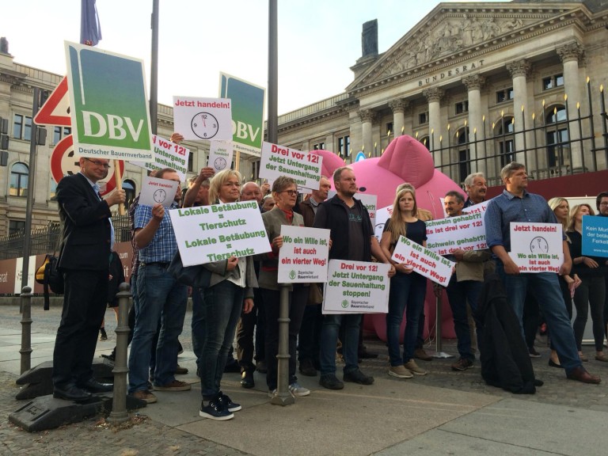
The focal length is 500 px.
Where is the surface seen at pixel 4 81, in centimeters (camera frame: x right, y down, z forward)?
(-2467, -1202, 4081)

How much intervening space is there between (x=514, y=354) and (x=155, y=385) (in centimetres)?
329

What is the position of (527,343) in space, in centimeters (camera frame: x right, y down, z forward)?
(270, 139, 599)

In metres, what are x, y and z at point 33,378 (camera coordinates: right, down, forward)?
(-2.40, 1.34, 4.39)

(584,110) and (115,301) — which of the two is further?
(584,110)

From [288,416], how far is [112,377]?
2131 mm

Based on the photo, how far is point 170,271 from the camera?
3834 millimetres

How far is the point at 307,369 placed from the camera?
17.1 feet

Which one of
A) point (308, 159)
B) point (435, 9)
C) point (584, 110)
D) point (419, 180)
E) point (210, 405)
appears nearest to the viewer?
point (210, 405)

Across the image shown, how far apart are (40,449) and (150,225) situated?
1.68 meters

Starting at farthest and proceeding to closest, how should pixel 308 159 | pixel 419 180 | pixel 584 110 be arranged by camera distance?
pixel 584 110 > pixel 419 180 > pixel 308 159

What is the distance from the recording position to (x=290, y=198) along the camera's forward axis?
4.50 meters

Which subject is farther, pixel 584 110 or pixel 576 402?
pixel 584 110

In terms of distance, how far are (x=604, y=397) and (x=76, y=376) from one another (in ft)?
14.3

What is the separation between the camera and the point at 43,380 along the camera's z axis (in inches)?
174

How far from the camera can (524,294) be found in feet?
16.6

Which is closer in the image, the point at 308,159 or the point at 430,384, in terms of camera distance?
the point at 430,384

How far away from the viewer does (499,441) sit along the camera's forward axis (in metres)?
3.08

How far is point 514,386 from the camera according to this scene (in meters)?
4.34

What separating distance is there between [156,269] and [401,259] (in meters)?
2.45

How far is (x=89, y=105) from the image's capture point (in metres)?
4.27

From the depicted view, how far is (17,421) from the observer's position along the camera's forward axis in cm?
363

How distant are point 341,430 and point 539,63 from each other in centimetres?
3943
